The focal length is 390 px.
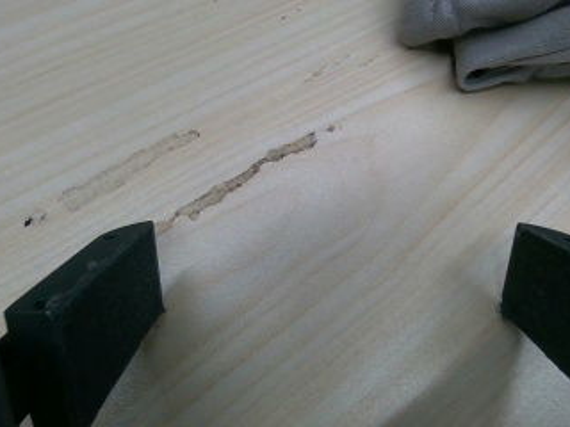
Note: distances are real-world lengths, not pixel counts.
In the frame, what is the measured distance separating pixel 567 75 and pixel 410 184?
7.3cm

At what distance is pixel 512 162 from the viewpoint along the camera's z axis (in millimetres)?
118

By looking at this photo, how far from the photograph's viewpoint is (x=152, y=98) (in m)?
0.134

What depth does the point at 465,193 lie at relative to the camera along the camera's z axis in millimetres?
113

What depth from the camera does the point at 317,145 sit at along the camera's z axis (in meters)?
0.123

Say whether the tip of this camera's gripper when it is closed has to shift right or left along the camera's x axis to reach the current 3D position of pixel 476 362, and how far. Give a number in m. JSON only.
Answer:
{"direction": "right", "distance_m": 0.033}

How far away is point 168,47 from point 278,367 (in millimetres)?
120

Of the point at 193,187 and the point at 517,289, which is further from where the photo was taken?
the point at 193,187

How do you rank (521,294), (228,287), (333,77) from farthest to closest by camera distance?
(333,77), (228,287), (521,294)

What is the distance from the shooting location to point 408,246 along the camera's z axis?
10.6 centimetres

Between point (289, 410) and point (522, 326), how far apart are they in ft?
0.182

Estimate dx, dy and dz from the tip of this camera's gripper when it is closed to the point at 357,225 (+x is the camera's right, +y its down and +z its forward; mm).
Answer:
(7, -4, -4)

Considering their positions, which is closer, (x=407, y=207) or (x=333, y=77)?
(x=407, y=207)

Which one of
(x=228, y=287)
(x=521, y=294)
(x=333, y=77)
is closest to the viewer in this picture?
(x=521, y=294)

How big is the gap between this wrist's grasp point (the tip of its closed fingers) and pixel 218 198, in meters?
0.035

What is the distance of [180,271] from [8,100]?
92 millimetres

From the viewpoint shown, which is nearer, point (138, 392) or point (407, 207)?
point (138, 392)

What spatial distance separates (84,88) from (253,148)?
0.218 feet

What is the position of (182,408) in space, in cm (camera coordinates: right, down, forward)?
(-2.4, 4.5, 8.9)

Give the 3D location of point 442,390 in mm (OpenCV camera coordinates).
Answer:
(37, 42, 89)

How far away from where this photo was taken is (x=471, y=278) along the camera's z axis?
101 mm

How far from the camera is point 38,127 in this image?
12.9 centimetres

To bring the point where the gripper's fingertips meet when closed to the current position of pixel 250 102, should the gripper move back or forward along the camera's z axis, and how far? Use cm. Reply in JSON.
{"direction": "forward", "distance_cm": 1.9}

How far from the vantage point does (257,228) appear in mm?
110

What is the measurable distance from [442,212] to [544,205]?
1.21 inches

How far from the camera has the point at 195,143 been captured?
0.409ft

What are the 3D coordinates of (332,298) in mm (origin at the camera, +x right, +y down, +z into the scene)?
(12, 22, 100)
